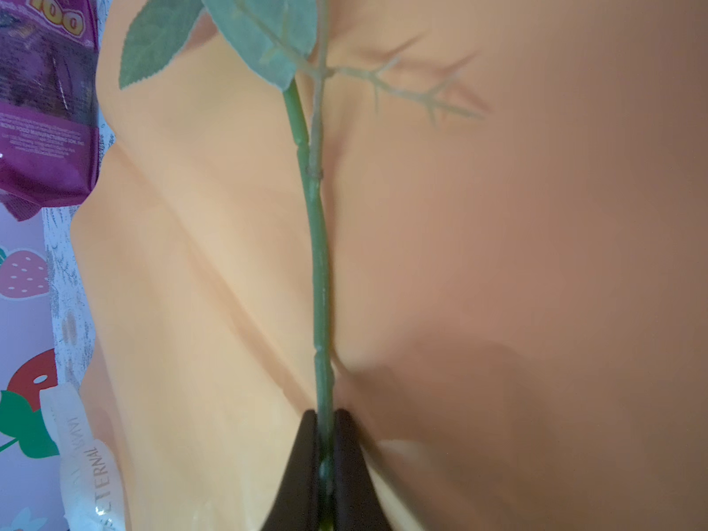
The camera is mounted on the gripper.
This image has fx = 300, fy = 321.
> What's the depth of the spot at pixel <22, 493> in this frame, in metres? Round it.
About 0.41 metres
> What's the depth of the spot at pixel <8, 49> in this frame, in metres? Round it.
About 0.17 metres
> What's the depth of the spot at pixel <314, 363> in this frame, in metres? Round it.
About 0.10 metres
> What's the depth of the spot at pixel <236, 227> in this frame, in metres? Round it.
About 0.11 metres
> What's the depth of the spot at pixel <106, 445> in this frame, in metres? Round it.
About 0.25 metres
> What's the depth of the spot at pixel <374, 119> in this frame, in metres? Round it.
About 0.08 metres
